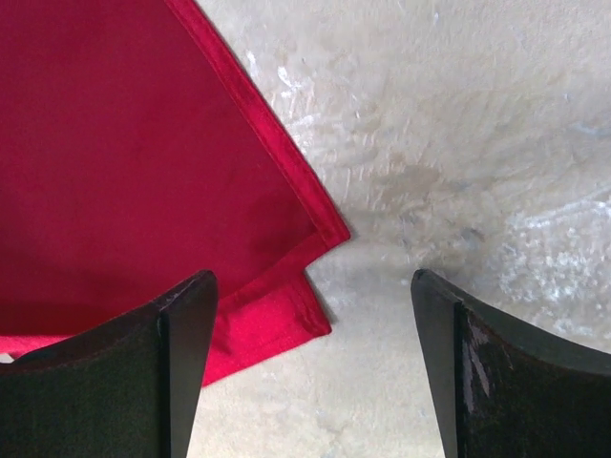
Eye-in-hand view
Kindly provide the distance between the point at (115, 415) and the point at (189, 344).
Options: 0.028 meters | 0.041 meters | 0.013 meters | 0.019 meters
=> 0.041 meters
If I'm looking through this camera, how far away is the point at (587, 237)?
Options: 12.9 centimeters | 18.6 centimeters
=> 12.9 centimeters
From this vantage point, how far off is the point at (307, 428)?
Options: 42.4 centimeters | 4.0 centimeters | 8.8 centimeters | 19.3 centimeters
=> 19.3 centimeters
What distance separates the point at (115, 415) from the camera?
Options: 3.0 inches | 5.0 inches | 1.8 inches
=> 3.0 inches
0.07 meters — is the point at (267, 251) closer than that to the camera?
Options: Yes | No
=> No
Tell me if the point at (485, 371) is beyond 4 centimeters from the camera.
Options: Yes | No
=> Yes
